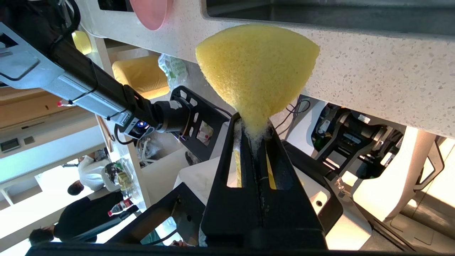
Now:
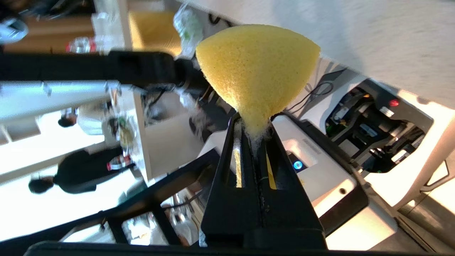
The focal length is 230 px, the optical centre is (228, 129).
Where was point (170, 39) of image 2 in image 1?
[157, 81]
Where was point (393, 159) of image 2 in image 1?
[382, 163]
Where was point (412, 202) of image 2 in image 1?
[412, 202]
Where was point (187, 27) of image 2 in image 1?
[172, 68]
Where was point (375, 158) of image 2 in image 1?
[366, 164]
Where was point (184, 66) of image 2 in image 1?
[162, 108]
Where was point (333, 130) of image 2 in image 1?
[321, 143]
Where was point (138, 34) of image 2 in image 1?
[126, 80]
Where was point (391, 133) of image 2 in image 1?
[373, 138]
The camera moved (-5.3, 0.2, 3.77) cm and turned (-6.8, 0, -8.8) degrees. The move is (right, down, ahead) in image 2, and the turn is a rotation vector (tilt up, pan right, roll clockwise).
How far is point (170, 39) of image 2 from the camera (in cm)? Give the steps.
Same point in image 1: (157, 81)
Lens distortion: small
With the camera's turn undone = (157, 81) rotated by (6.8, 0, 8.8) degrees = (165, 41)
Shift in x = 165 - 170 = -5 px, too small to triangulate
Depth ~ 215.9 cm
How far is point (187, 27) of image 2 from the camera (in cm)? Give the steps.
Same point in image 1: (172, 68)
Lens distortion: small
With the camera's turn undone = (172, 68) rotated by (6.8, 0, 8.8) degrees = (182, 29)
Shift in x = 182 - 187 = -5 px, too small to triangulate
Depth ~ 201.1 cm
